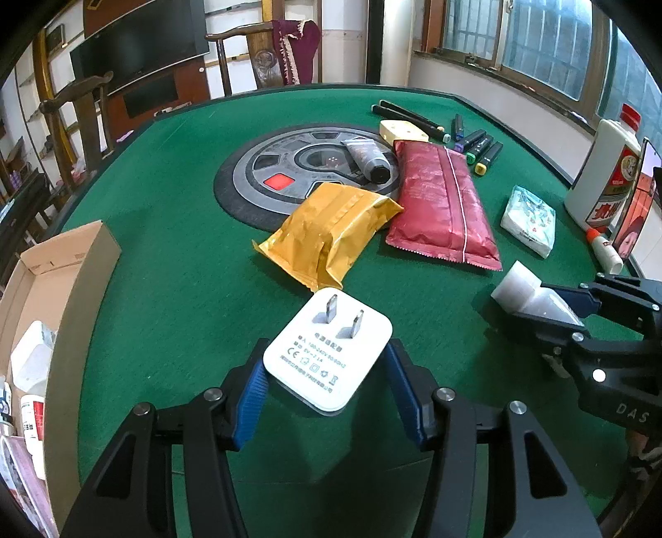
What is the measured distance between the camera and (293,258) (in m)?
0.146

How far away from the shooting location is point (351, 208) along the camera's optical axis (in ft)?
0.478

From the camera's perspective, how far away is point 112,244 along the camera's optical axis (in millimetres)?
157

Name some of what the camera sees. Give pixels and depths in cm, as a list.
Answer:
- charger (326, 355): 9.9 cm
- counter (173, 231): 18.4 cm

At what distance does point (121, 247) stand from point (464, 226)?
28.8 cm

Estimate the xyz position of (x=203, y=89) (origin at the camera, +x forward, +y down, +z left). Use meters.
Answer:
(1.459, -1.552, 1.035)

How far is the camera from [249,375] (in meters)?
0.089

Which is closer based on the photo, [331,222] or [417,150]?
[331,222]

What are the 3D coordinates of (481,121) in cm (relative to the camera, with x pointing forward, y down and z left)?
(39.4, -33.4, -32.2)

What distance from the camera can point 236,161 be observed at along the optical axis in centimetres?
24.9

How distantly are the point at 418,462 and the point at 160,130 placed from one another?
2.108ft

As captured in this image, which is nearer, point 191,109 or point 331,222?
point 331,222

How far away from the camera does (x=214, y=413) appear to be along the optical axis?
69 mm

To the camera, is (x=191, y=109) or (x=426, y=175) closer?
(x=426, y=175)

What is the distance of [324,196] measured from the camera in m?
0.160

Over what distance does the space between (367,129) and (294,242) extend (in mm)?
240

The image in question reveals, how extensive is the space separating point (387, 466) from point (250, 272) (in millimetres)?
137

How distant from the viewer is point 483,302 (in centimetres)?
14.3
